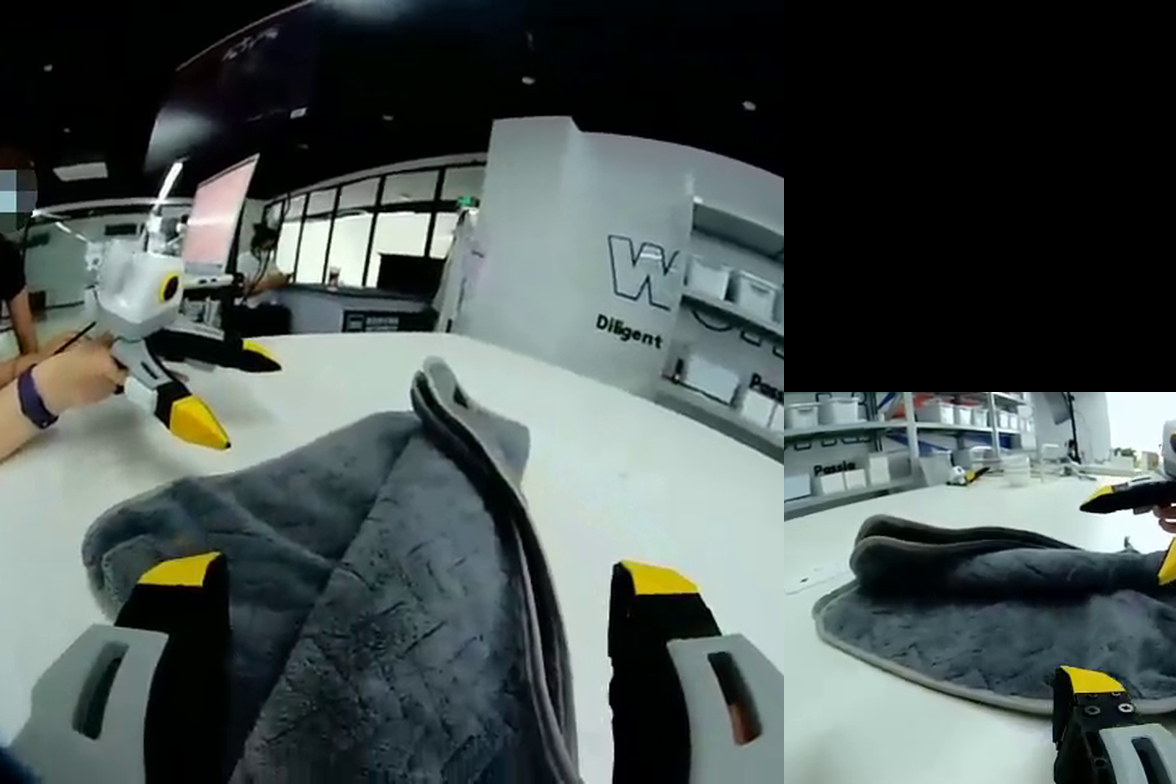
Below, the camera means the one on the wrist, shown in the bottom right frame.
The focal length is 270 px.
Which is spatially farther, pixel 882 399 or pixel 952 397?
pixel 952 397

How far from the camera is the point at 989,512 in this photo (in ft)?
2.037

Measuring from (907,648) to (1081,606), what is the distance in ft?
0.456

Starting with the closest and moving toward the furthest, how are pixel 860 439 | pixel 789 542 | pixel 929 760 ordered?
1. pixel 929 760
2. pixel 789 542
3. pixel 860 439

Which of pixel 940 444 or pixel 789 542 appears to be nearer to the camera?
pixel 789 542

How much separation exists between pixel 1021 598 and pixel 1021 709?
10.7 centimetres

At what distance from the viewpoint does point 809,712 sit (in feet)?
0.436

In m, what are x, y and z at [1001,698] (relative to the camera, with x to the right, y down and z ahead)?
(0.015, 0.061, 0.144)

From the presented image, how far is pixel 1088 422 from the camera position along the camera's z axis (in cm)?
483.7

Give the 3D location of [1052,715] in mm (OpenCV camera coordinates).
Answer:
(46, 74, 145)

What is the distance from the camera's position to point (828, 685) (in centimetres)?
15.6

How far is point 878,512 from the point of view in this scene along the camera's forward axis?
0.682m

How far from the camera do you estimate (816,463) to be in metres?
2.033

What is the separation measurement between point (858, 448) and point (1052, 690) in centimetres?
293.7

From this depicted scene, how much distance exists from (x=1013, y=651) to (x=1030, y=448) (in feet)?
16.935

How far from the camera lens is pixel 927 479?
7.213 feet

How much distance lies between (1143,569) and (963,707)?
18.7 centimetres

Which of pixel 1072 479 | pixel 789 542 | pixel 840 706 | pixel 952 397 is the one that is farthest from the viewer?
pixel 952 397

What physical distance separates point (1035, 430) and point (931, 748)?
5.519m

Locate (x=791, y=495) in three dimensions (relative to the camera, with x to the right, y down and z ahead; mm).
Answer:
(-1477, -722, 1690)

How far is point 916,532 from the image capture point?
8.64 inches

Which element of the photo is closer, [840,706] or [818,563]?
[840,706]

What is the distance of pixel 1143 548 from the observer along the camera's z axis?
1.267 ft
